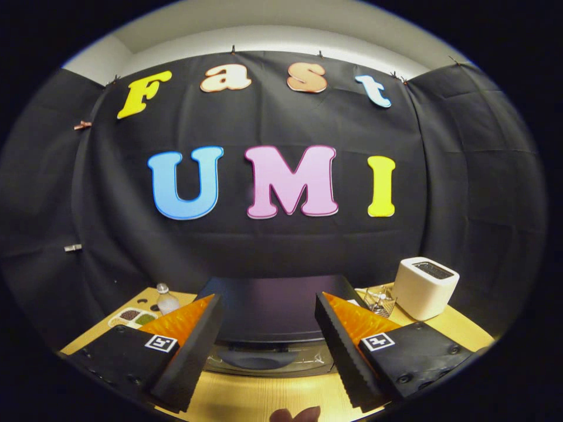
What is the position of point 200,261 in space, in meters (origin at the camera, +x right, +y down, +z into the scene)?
(-0.323, 0.230, 0.701)

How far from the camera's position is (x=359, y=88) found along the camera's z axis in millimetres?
719

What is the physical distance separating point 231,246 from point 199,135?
0.523m

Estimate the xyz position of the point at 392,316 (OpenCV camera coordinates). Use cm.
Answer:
(34.4, 35.7, 42.4)

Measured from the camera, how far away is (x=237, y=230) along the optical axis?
0.709 metres

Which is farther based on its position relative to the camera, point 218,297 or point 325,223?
point 325,223

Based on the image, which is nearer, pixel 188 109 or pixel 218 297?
pixel 218 297

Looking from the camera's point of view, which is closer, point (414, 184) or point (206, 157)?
point (206, 157)

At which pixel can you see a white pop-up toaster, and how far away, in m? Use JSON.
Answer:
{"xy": [424, 287], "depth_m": 0.380}

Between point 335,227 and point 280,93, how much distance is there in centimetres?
69.3

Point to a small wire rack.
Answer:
(379, 299)

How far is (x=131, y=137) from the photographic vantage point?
61.3cm

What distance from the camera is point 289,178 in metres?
0.712

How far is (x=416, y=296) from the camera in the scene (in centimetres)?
40.2

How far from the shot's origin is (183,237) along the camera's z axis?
68.7 cm

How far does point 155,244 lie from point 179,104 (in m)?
0.713

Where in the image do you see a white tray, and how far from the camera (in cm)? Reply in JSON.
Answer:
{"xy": [133, 317], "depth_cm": 38.2}

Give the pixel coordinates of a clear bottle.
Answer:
[166, 300]

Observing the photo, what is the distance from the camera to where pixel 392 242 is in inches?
30.69

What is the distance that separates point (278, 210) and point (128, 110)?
3.127 feet

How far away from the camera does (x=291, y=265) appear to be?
0.735 m

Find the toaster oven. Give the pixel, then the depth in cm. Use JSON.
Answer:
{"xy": [272, 308], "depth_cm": 28.7}
